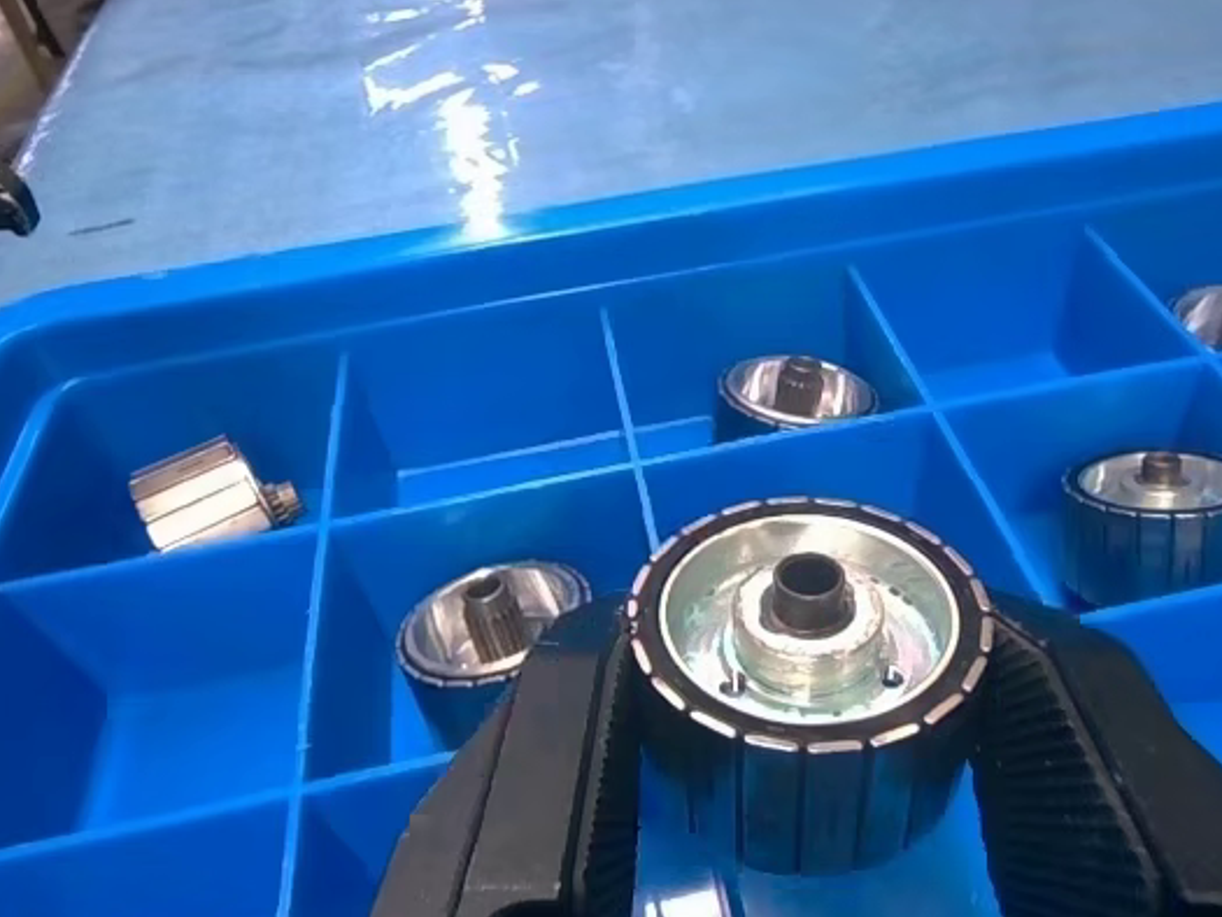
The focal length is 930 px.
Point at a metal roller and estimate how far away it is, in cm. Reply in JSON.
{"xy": [806, 622], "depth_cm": 8.3}
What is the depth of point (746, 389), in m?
0.191
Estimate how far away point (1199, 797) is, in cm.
6.3
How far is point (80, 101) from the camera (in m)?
0.403
